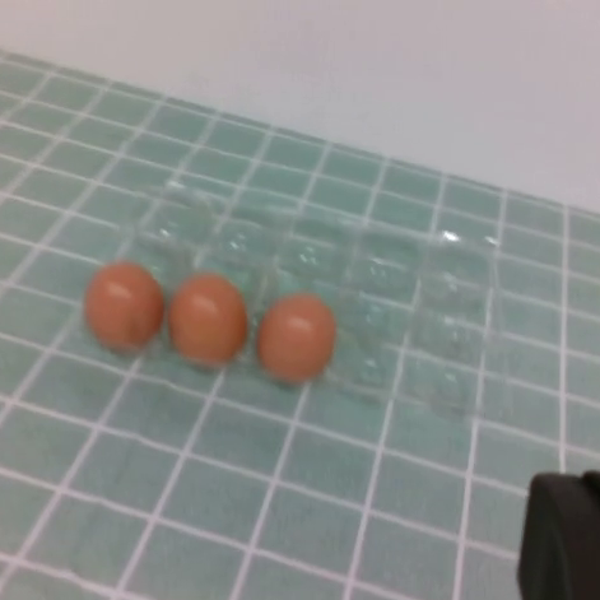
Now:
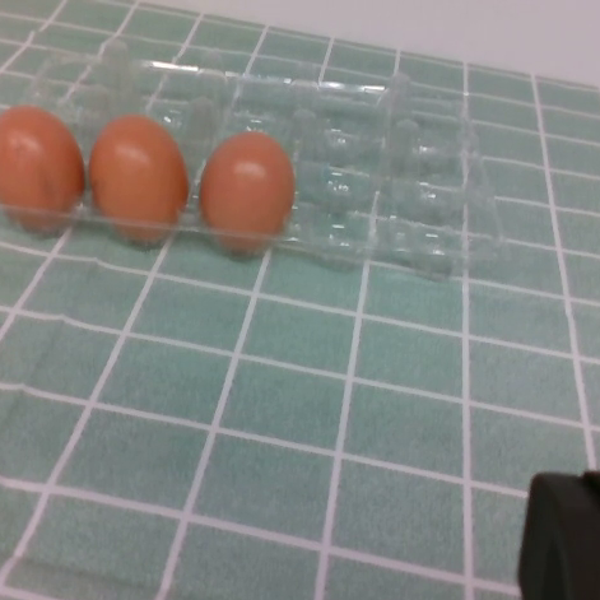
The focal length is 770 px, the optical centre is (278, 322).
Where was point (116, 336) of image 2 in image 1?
[178, 456]
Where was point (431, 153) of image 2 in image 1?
[461, 286]
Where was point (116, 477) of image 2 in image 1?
[171, 587]
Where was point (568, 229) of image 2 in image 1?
[574, 374]
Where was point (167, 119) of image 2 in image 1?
[234, 245]
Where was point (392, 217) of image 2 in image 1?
[420, 351]
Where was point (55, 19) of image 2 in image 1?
[146, 128]
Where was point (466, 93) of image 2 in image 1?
[502, 224]
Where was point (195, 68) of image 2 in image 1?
[263, 189]
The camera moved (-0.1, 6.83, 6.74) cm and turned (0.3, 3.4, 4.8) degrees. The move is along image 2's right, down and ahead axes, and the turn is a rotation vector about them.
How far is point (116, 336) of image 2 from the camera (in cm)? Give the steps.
In image 1: (178, 456)
Lens distortion: small
Without the rotation = (178, 456) rotated by (-0.3, -3.4, -4.8) degrees = (143, 471)
Disparity in y = 471 - 336 = 135 px
Pixels from centre = 471 - 322 = 149 px
Depth = (focal length × move down - pixels from centre × move ahead) / disparity = (770 × 6.83 - 149 × 6.74) / 135 = (5259.1 - 1004.26) / 135 = 4254.84 / 135 = 31.5 cm
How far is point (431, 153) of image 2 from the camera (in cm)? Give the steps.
In image 1: (461, 286)
Lens distortion: small
Without the rotation = (461, 286) rotated by (-0.3, -3.4, -4.8) degrees = (410, 277)
Disparity in y = 277 - 153 = 124 px
Pixels from centre = 277 - 322 = -45 px
Depth = (focal length × move down - pixels from centre × move ahead) / disparity = (770 × 6.83 - (-45) × 6.74) / 124 = (5259.1 - (-303.3)) / 124 = 5562.4 / 124 = 44.9 cm
